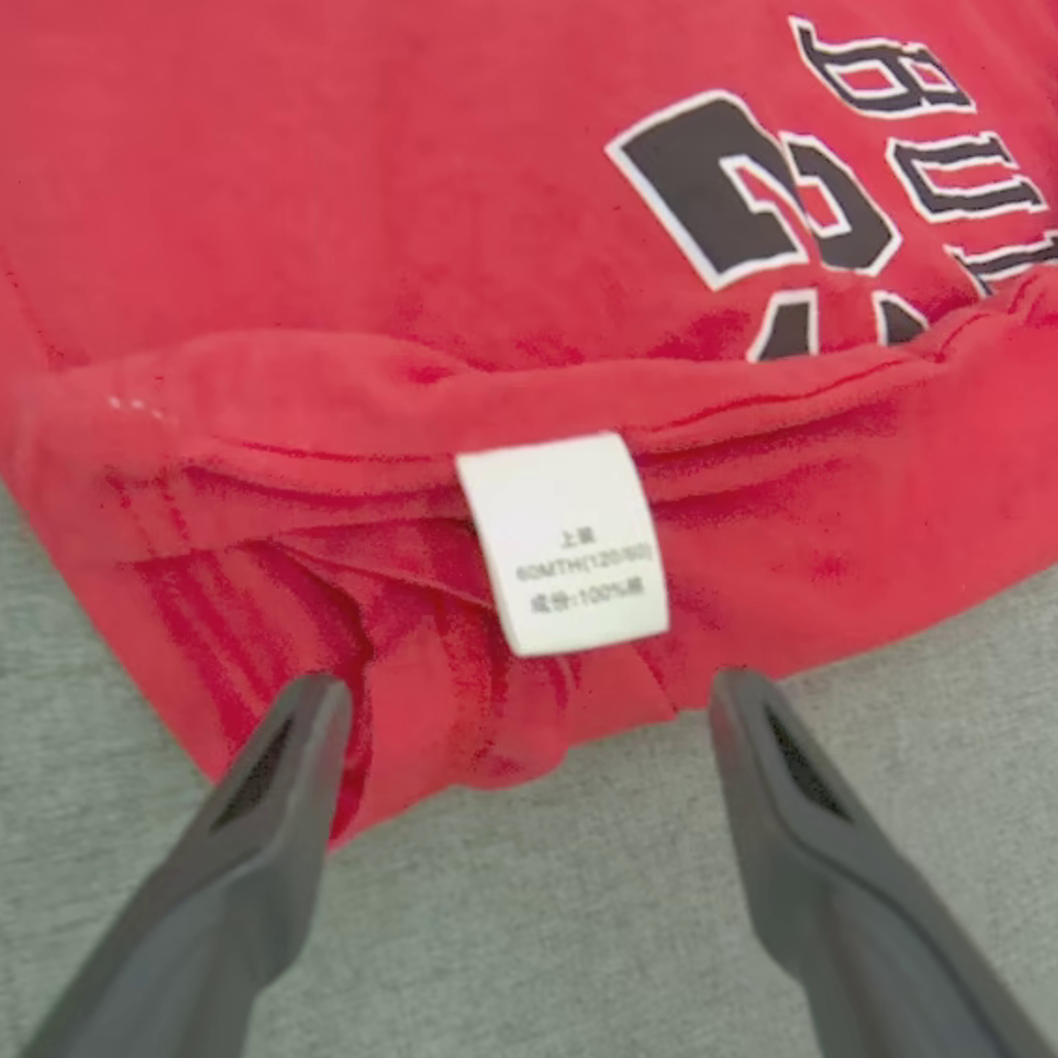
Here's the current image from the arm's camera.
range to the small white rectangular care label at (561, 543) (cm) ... 13
